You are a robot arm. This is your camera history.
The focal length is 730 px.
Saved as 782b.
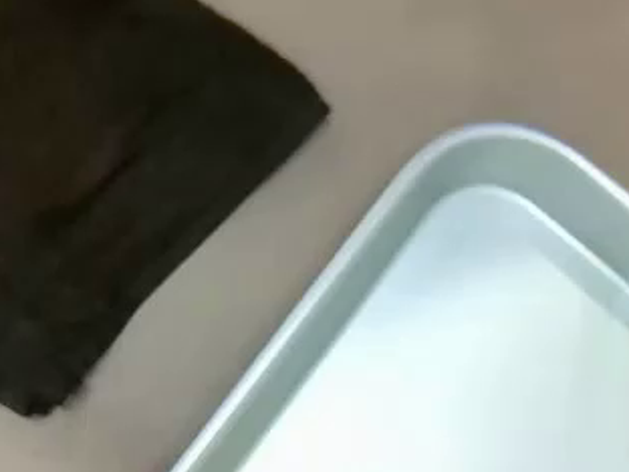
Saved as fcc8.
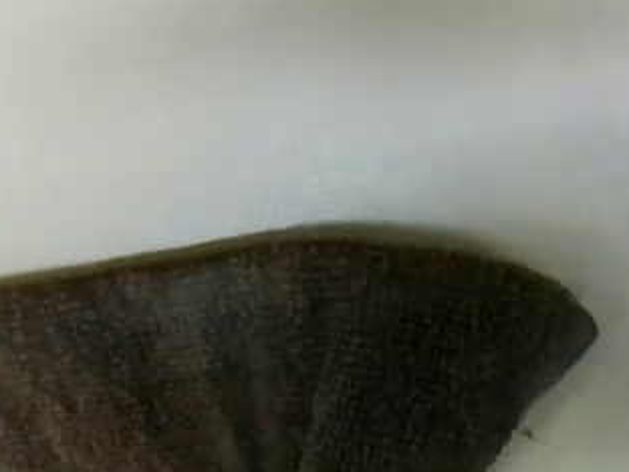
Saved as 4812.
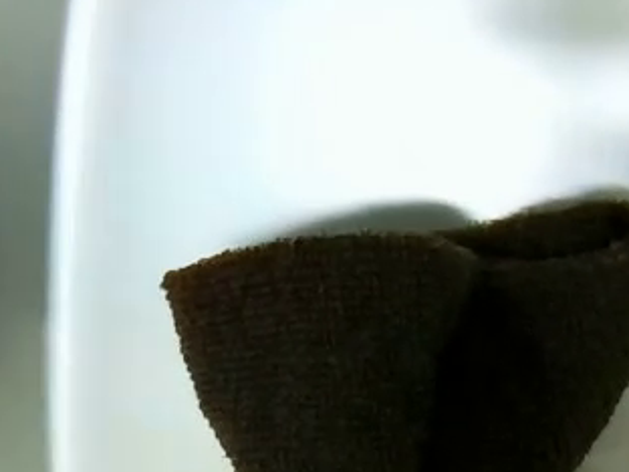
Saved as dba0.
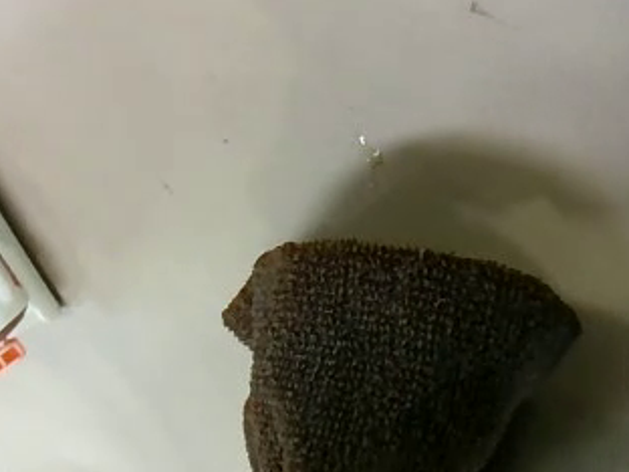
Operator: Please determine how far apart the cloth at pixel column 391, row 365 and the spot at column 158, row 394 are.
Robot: Approximately 0.229 m
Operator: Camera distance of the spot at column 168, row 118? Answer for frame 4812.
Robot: Approximately 0.155 m
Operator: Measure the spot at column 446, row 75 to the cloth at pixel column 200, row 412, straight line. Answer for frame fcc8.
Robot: Approximately 0.079 m
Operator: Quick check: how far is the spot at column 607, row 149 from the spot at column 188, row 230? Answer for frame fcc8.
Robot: Approximately 0.081 m
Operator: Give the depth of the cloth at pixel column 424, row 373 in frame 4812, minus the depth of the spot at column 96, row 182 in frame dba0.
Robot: -0.139 m
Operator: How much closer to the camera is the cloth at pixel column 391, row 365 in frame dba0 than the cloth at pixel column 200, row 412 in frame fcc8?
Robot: 0.022 m
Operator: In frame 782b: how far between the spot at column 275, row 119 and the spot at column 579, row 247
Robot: Approximately 0.130 m
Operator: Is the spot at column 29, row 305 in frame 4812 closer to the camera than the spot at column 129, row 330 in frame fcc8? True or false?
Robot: False
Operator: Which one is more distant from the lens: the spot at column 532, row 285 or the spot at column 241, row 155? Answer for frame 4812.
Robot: The spot at column 241, row 155
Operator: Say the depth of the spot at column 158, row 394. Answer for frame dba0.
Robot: Approximately 0.325 m
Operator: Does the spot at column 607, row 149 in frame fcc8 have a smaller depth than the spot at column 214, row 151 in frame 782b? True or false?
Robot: True
